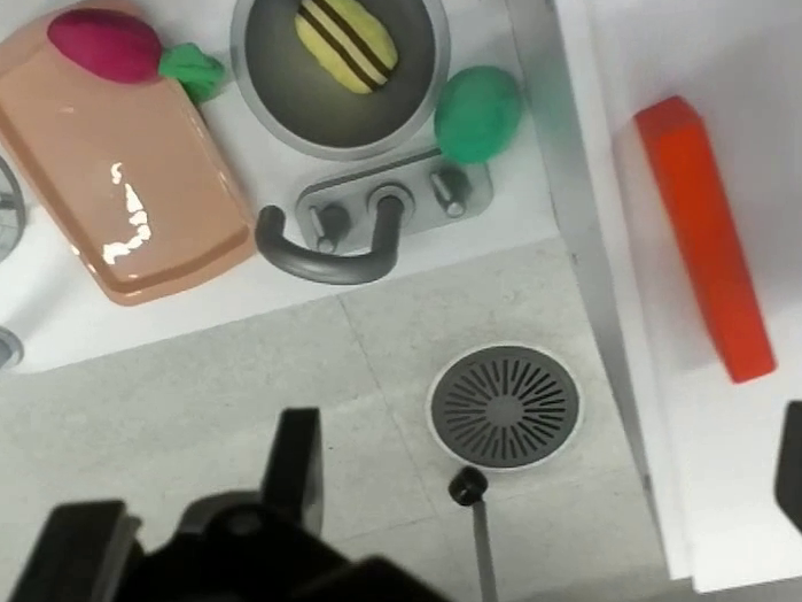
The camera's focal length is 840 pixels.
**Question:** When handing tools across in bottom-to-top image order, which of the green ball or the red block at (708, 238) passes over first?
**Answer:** The red block

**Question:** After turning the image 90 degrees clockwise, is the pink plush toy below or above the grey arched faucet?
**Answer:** Above

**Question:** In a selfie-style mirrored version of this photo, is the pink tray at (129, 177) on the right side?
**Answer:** Yes

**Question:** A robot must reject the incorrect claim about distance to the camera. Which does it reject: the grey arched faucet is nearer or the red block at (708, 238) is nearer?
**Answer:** The grey arched faucet is nearer

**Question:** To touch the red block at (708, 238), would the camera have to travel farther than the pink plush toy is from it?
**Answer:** No

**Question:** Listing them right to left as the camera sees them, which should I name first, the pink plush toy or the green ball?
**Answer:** The green ball

